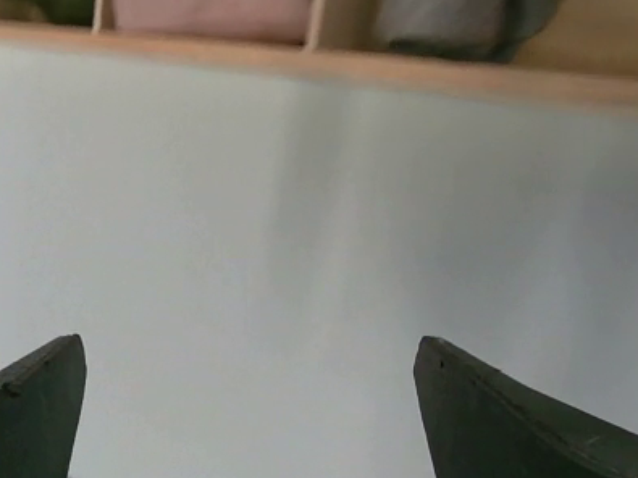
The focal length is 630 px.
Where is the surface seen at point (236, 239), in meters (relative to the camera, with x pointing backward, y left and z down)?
(-0.300, 0.040, 0.000)

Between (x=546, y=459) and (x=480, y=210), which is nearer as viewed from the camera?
(x=546, y=459)

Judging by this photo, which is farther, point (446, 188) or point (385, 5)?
point (446, 188)

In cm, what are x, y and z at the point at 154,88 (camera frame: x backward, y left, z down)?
(-31.9, 8.5, -7.8)

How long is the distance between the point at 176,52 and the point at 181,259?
0.109m

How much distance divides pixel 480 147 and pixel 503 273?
48mm

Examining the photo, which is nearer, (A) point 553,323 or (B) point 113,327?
(A) point 553,323

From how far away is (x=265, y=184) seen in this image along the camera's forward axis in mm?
290

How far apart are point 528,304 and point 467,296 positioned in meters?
0.023

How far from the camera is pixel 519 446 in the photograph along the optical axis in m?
0.093

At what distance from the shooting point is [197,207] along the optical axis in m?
0.309

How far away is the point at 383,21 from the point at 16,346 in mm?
314

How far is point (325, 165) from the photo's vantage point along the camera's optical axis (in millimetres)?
275

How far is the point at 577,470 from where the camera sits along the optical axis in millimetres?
77

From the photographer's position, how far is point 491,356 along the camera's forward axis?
0.810 feet

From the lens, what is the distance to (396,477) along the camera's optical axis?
0.268m

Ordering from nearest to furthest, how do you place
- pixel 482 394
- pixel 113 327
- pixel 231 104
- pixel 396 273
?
pixel 482 394
pixel 396 273
pixel 231 104
pixel 113 327

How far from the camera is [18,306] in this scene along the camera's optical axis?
385 mm

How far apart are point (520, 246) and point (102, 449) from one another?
0.265 metres

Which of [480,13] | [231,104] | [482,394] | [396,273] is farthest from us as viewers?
[231,104]

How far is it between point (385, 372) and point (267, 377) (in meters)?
0.061

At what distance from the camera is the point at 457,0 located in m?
0.197

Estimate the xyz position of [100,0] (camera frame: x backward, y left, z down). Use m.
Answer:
(-0.262, 0.093, -0.101)
